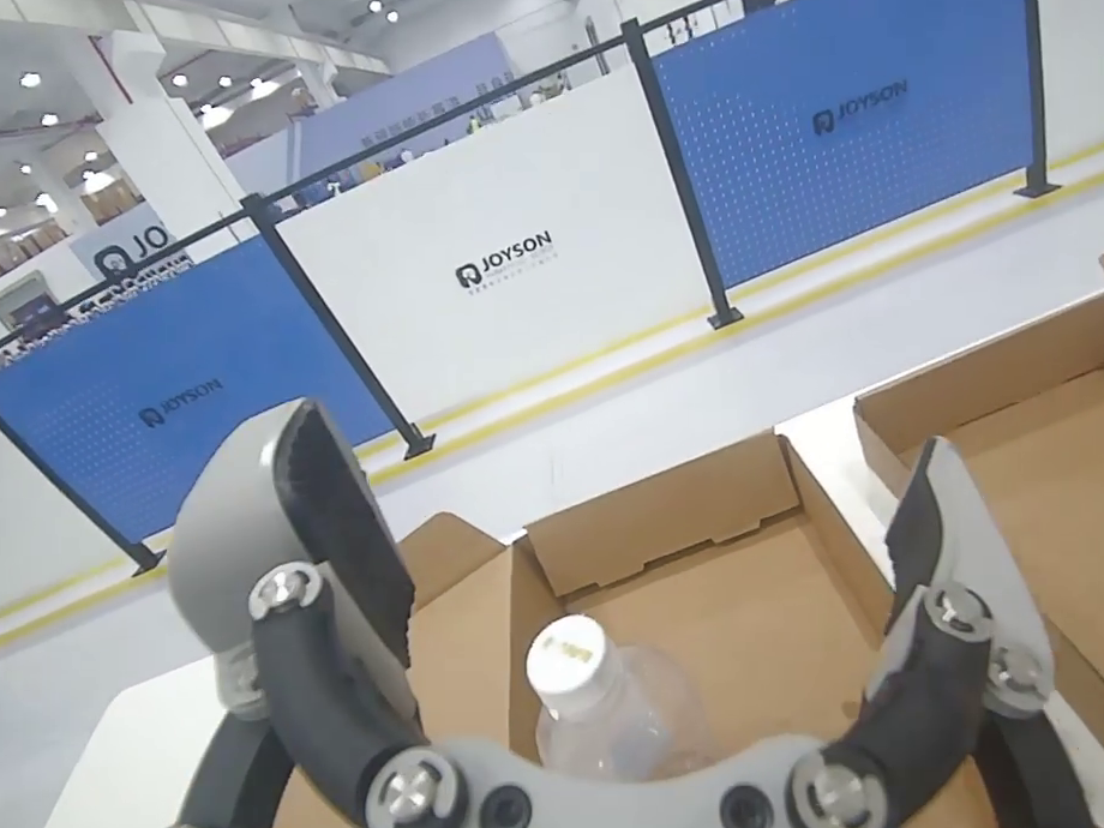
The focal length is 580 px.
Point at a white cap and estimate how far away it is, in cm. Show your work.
Position in the image: (570, 661)
Edges: (546, 626), (598, 703)
Apparent size = √((598 − 546)² + (703 − 626)²) = 93 px
Physical size ≈ 3.1 cm
Distance from the camera = focal length × physical size ÷ apparent size = 580 × 3.1 ÷ 93 = 19.3 cm
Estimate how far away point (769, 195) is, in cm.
233.8
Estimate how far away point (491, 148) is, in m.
2.10
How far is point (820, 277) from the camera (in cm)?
249.8
